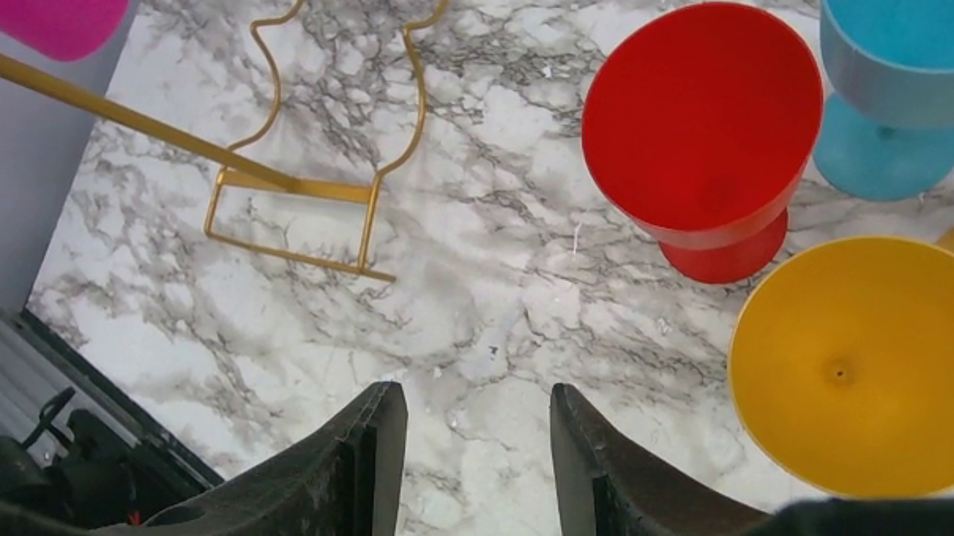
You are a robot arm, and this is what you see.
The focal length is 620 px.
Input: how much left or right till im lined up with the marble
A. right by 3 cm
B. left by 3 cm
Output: A. right by 3 cm
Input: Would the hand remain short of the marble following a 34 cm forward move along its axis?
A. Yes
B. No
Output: B. No
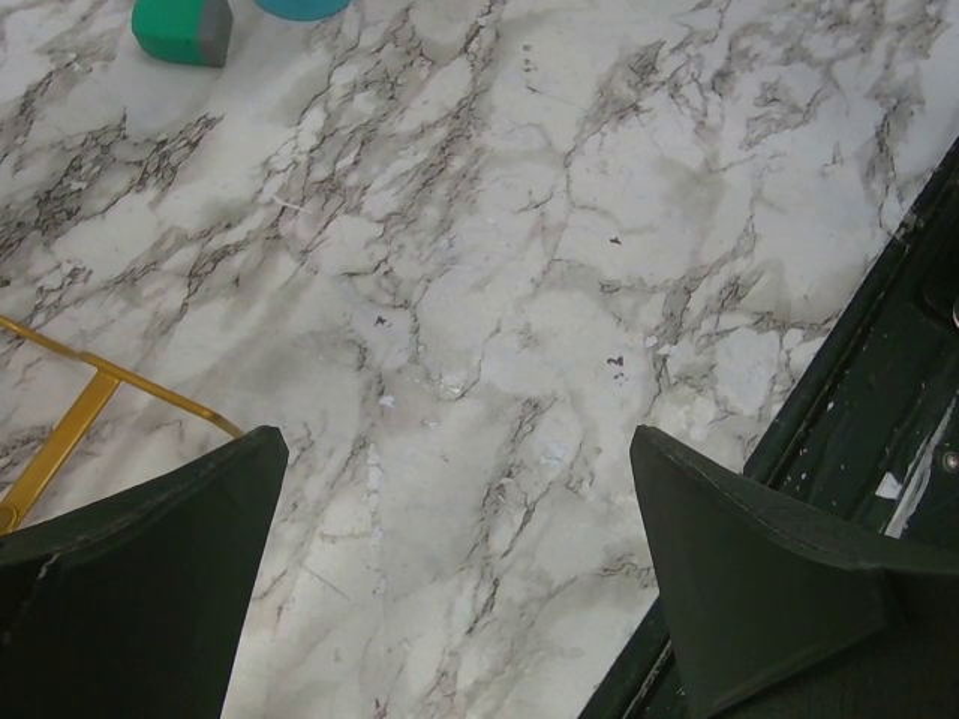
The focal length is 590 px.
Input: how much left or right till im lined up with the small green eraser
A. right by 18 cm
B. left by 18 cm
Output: B. left by 18 cm
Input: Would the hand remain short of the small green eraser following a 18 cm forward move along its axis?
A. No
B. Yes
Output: B. Yes
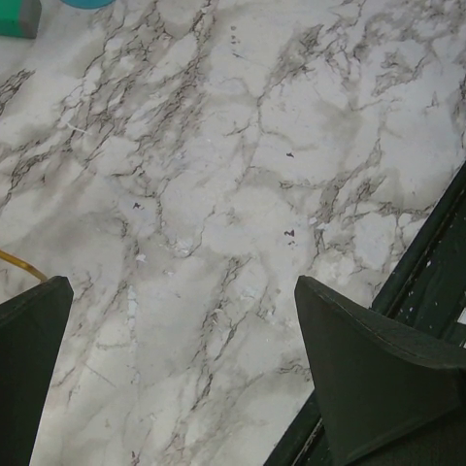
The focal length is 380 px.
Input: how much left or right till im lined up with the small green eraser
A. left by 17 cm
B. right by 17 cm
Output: A. left by 17 cm
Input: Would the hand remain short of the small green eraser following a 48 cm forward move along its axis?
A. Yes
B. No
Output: B. No
